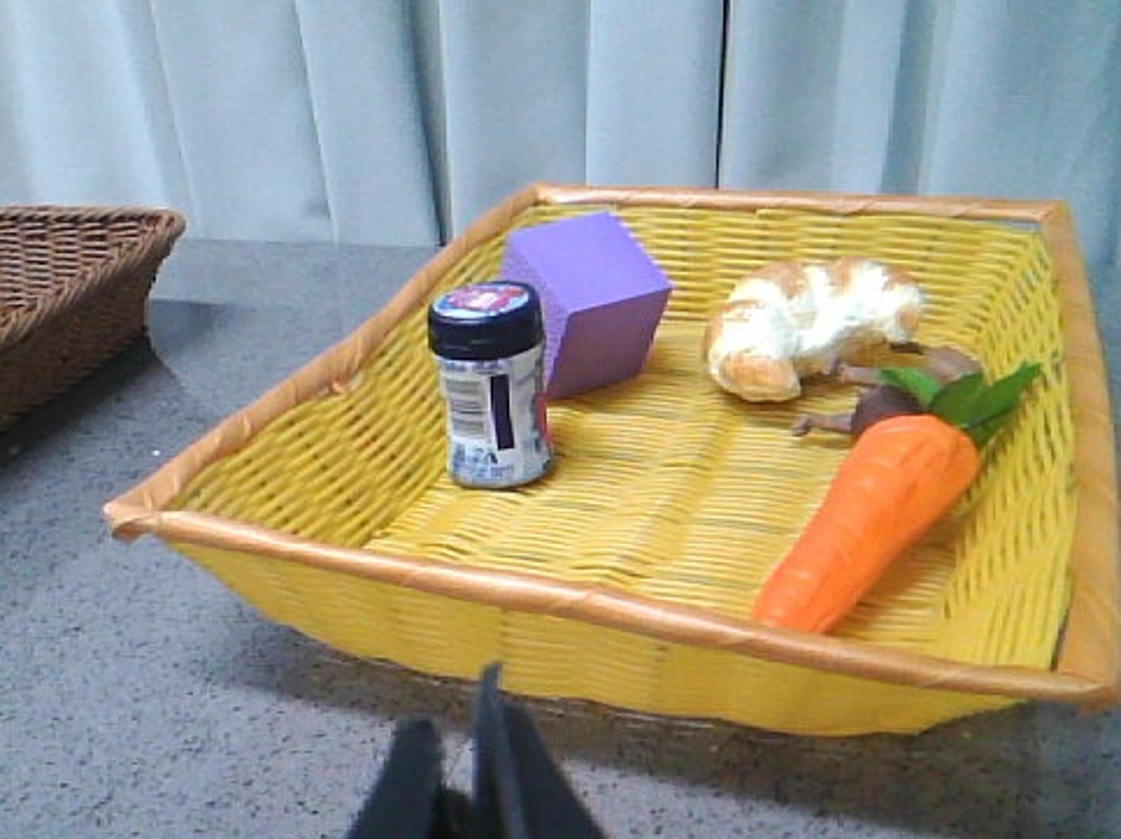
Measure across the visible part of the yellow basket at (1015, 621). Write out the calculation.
Actual size ≈ 29.8 cm
Edge pixels: (196, 443), (1114, 474)
Size in pixels = √((1114 − 196)² + (474 − 443)²) = 919 px
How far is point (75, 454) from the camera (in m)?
0.567
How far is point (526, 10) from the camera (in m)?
0.746
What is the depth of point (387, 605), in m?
0.343
